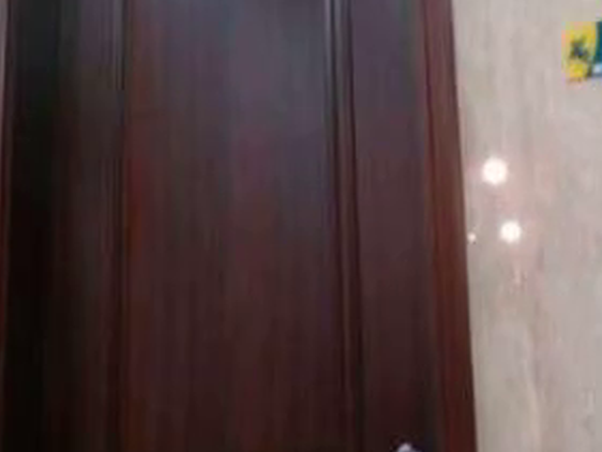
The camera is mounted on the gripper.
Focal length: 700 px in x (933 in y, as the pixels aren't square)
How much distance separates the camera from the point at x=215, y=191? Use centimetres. It's about 117.1 centimetres away.
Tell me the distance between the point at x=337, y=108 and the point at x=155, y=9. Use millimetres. The distance is about 367 millimetres.
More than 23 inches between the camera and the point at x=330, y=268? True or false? true
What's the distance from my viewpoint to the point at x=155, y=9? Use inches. Close to 49.9 inches.
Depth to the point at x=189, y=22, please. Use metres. 1.242 metres.
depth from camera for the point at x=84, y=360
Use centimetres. It's about 119.1 centimetres away.
